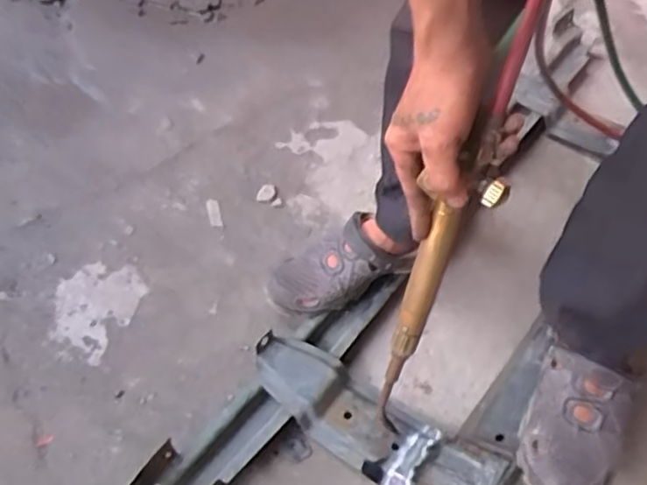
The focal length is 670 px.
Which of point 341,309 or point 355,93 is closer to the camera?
point 341,309

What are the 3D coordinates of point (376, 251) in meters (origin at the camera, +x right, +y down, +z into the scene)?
(0.070, 0.012, 0.887)

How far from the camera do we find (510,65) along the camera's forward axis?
0.494 metres

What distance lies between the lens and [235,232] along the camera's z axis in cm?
102.2

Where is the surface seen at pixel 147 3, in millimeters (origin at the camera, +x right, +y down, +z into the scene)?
(-346, -469, 1323)

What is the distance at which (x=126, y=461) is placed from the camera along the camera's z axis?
811 mm

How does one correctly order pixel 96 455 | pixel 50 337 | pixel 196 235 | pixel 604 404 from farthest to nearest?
pixel 196 235 → pixel 50 337 → pixel 96 455 → pixel 604 404

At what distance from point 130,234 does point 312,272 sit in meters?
0.295

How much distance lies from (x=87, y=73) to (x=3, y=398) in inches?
24.49

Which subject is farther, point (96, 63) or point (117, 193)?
point (96, 63)

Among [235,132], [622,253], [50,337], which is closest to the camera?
[622,253]

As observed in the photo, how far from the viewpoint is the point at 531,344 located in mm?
838

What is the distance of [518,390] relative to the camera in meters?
0.780

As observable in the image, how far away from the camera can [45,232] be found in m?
1.002

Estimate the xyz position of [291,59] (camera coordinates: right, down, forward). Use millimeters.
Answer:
(-60, -339, 1242)

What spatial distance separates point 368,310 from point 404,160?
0.423 m

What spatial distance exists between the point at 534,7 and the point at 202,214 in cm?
66.0

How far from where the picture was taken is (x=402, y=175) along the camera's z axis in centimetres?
51.9

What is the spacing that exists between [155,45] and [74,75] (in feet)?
0.500

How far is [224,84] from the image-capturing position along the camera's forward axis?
1.187 m

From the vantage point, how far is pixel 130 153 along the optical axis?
1.099 metres

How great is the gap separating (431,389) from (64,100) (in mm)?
786
